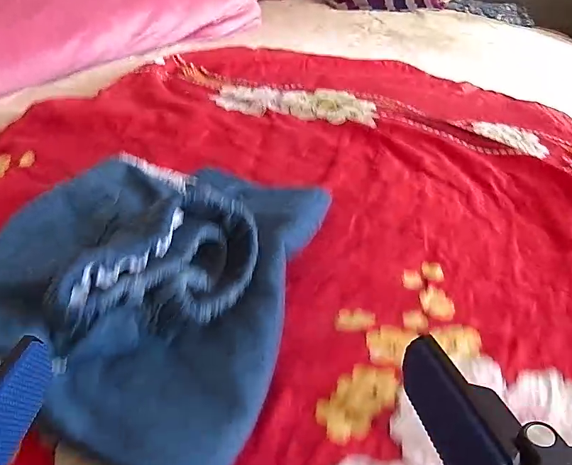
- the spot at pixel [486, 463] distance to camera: 7.0 cm
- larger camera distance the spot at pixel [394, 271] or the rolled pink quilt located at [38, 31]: The rolled pink quilt located at [38, 31]
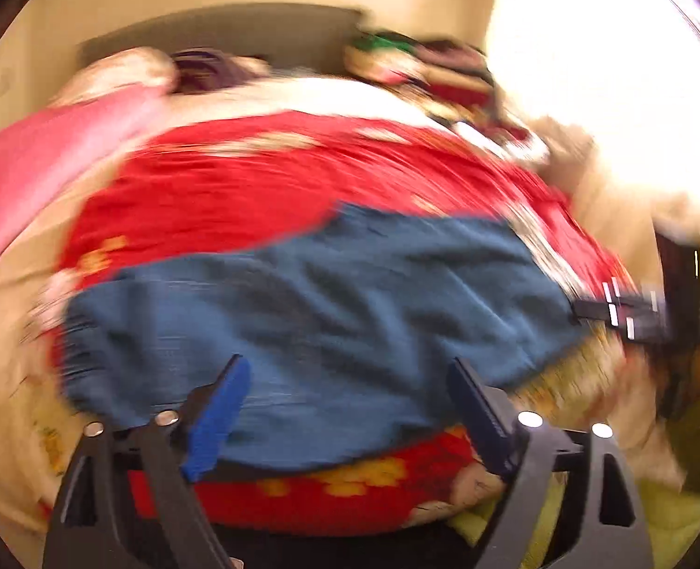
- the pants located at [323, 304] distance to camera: 21.4 cm
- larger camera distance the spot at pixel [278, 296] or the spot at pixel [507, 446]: The spot at pixel [278, 296]
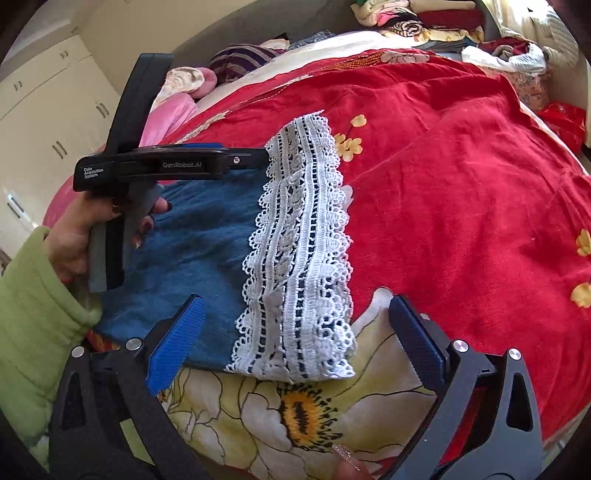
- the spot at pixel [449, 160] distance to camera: 13.5 cm
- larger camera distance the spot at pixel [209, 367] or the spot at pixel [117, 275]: The spot at pixel [117, 275]
